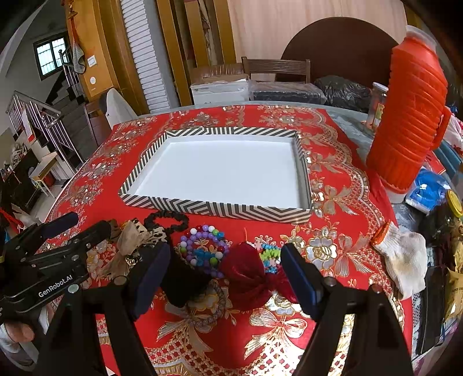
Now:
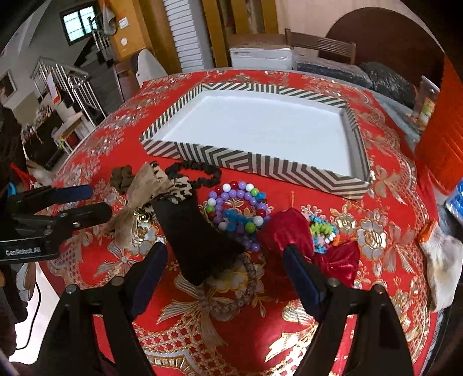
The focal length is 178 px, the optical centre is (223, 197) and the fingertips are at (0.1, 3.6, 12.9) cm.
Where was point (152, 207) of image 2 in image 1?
[138, 252]
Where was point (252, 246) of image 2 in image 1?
[218, 274]
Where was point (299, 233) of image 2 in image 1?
[251, 261]
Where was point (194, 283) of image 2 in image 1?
[179, 306]
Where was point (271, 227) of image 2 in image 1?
[229, 259]
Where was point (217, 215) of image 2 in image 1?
[188, 254]
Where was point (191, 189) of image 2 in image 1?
[166, 236]
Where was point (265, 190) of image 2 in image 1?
[223, 229]
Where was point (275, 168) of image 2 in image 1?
[229, 211]
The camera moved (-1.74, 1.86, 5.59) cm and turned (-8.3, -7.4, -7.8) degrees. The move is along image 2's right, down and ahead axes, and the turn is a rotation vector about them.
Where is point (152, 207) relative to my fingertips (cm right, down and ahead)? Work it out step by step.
In image 1: (138, 252)
Lens distortion: too large to triangulate
Depth by eye ≈ 18.9 cm
Right of the camera ≈ -8.1 cm
Down from the camera ≈ 1.1 cm
Offset = (right, down, depth) − fingertips = (-8.1, 1.1, 18.9) − (0.1, 3.6, 12.9) = (-8.2, -2.5, 6.0) cm
Between the fingers? no
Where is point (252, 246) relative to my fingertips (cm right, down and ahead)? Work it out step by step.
In image 1: (218, 274)
Lens distortion: too large to triangulate
Depth by eye ≈ 16.0 cm
Right of the camera ≈ 2.7 cm
Down from the camera ≈ 4.6 cm
Offset = (right, down, depth) − fingertips = (2.7, 4.6, 16.0) − (0.1, 3.6, 12.9) = (2.6, 1.0, 3.1) cm
Between the fingers? no
